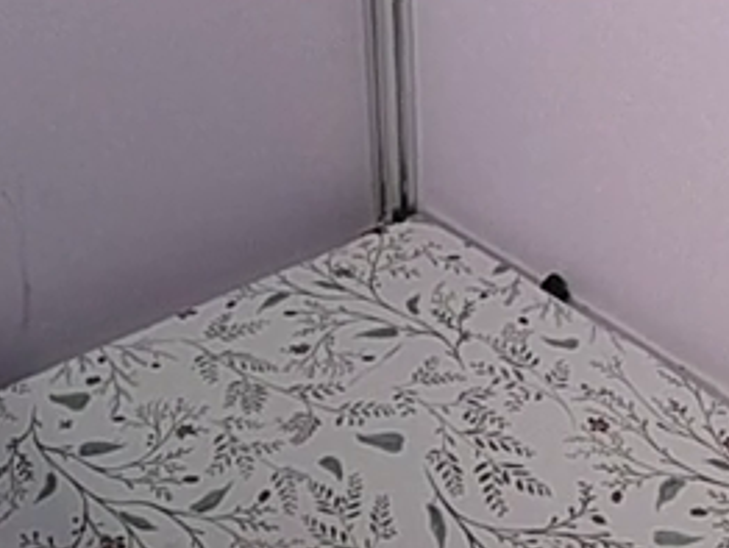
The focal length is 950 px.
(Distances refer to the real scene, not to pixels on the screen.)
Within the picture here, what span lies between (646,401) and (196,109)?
1.343 ft

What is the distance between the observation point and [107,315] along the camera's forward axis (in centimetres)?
76.9

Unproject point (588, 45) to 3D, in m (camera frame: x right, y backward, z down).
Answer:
(0.161, -0.659, -0.165)

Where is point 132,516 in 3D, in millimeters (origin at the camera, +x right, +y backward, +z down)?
(-141, -550, 146)

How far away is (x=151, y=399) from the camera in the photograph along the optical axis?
64.6cm

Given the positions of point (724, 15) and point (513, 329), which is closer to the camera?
point (724, 15)

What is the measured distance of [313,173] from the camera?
0.846m

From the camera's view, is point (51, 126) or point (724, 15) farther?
point (51, 126)

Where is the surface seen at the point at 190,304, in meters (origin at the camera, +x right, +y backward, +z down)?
(-0.151, -0.818, 0.026)

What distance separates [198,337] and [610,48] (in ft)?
1.214

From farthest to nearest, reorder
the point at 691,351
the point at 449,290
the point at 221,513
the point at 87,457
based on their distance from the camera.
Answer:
the point at 449,290
the point at 691,351
the point at 87,457
the point at 221,513

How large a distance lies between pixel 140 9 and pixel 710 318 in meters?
0.470

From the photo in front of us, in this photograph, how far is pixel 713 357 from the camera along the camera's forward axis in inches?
25.80

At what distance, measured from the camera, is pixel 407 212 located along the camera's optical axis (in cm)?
90.6

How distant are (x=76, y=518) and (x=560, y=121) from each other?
45.0cm

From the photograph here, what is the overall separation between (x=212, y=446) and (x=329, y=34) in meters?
0.378

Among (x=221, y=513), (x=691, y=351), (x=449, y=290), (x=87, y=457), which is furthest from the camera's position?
(x=449, y=290)

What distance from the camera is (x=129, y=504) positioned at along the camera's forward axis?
1.834 feet

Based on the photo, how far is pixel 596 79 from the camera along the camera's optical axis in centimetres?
66.6

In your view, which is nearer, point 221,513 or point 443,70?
point 221,513

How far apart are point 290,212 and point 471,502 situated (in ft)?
1.225

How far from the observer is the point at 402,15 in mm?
805

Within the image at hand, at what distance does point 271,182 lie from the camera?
32.28 inches
